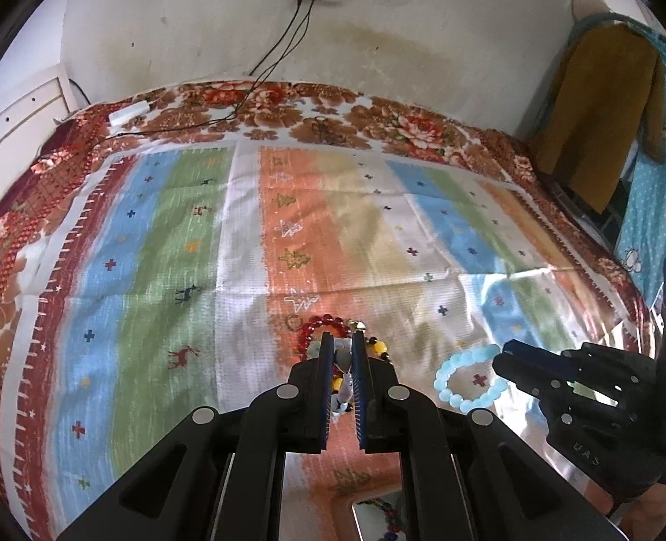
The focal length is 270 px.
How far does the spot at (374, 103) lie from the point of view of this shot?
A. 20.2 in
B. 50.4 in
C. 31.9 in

C

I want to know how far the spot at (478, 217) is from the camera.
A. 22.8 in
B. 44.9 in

A

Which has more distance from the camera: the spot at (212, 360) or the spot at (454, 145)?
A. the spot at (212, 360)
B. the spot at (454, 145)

B

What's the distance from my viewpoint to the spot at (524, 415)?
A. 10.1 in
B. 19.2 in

A

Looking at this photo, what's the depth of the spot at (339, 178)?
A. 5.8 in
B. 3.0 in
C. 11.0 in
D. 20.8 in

D

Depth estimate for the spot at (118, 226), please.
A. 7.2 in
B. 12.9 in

B

